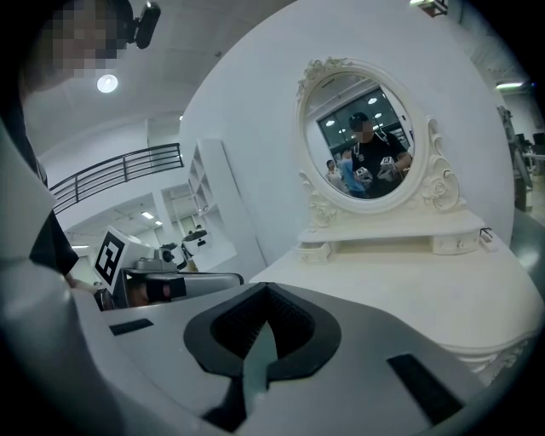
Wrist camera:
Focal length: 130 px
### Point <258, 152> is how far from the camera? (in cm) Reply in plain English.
From the viewpoint of this photo, point <258, 152> is 87.1 centimetres away.

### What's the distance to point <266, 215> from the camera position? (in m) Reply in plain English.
The depth of point <266, 215> is 1.036 metres.

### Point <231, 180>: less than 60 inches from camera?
yep

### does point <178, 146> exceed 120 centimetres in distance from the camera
yep

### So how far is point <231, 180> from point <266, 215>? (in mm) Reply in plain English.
The Euclidean distance from point <231, 180> to point <266, 215> measures 510 millimetres.

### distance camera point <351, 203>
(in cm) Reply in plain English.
Point <351, 203> appears at a camera distance of 50.3 centimetres.

